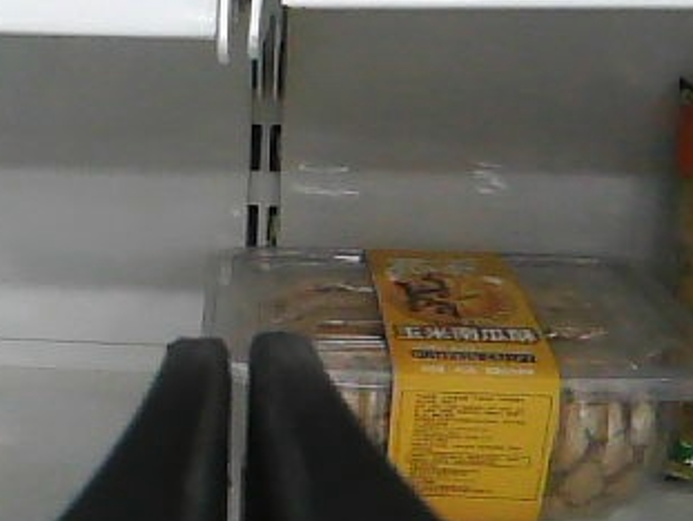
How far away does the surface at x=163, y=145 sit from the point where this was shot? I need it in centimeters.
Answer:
That's 62.1 centimeters.
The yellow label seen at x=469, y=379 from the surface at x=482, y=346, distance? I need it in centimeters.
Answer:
I'd say 2.2 centimeters.
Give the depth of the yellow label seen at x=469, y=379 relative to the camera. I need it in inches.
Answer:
Estimated at 19.5 inches.
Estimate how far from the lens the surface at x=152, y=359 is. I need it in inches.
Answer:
26.1 inches, roughly.
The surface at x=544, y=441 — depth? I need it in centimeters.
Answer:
Looks like 51.2 centimeters.
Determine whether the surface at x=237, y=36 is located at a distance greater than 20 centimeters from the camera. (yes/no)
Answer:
yes
